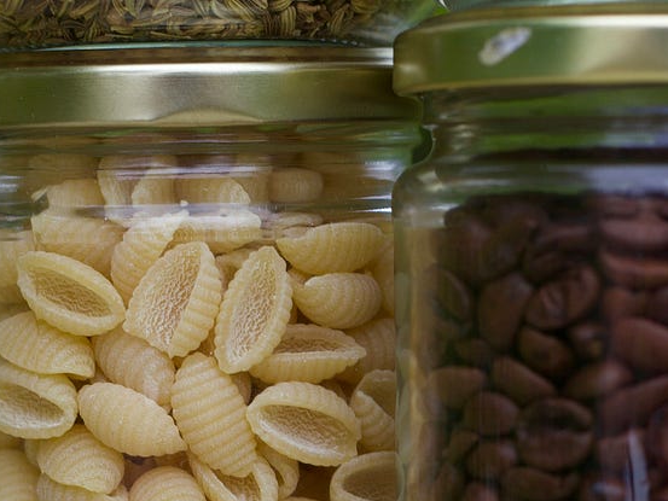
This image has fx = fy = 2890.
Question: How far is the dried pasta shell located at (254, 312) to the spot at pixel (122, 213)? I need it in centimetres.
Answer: 2.5 cm.

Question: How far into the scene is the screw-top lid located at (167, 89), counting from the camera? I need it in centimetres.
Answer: 41.9 cm.

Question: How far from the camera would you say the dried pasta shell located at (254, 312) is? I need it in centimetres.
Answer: 42.1 cm.

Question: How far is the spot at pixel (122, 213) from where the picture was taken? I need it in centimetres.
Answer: 42.5 cm.

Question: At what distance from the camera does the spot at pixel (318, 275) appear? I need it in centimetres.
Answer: 42.5 cm.

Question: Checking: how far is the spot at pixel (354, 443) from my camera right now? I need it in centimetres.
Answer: 43.0 cm.

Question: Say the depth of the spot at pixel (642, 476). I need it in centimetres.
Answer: 37.8 cm.

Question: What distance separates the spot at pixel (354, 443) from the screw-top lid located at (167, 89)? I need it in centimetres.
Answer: 5.9 cm.

